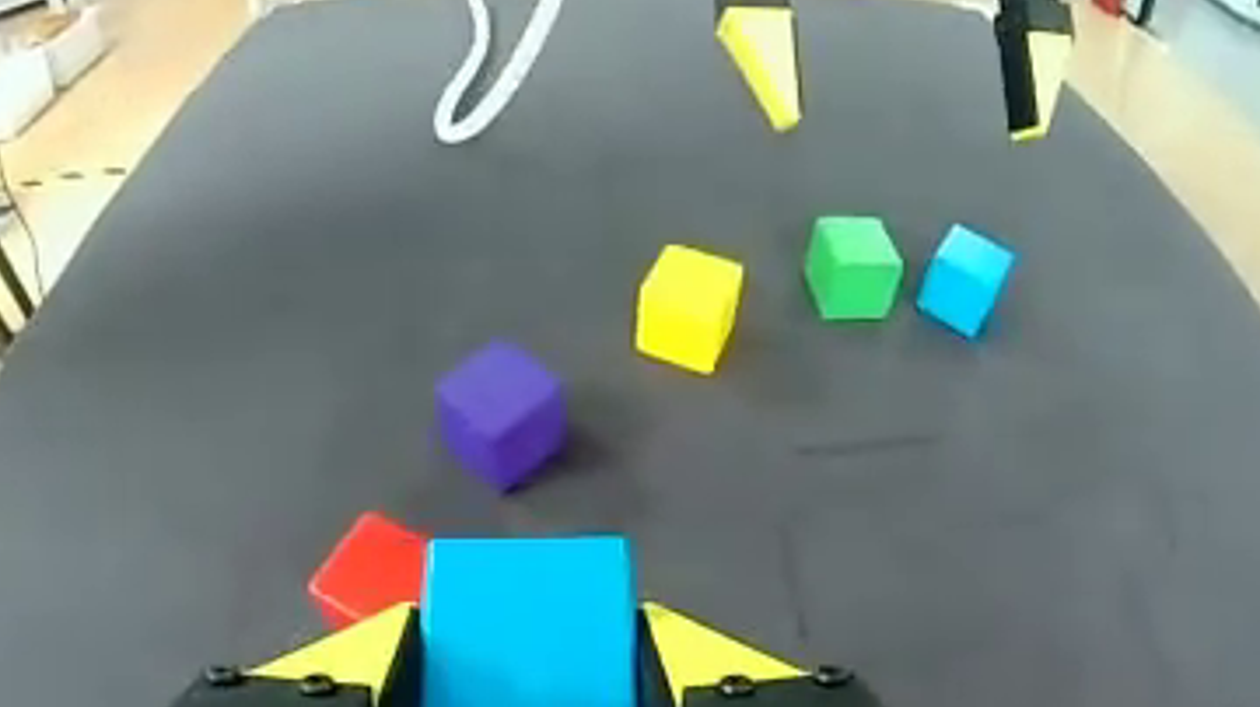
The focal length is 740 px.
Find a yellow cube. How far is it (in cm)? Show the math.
Location: (691, 292)
Edges: (671, 361), (702, 253)
Apparent size = √((702 - 671)² + (361 - 253)²) = 112 px
True size ≈ 4.1 cm
Distance = focal length · true size / apparent size = 740 · 4.1 / 112 = 27.1 cm
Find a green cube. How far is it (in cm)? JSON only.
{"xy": [855, 267], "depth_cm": 26.8}
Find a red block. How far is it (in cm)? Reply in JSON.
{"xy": [372, 572], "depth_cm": 18.2}
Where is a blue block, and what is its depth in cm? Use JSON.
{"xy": [526, 617], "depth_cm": 9.7}
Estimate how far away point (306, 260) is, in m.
0.32
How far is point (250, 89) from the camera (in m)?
0.46
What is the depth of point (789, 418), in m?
0.25
